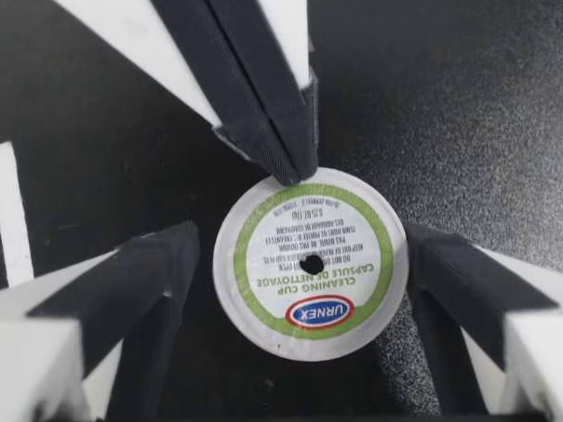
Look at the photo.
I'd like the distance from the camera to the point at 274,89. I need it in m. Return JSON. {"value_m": 0.117}
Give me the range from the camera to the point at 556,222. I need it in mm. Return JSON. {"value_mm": 183}
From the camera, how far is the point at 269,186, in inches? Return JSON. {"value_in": 5.8}
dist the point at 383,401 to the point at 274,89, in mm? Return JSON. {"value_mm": 105}
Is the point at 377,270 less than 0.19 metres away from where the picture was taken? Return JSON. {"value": true}
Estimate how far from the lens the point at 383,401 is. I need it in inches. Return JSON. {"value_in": 7.0}
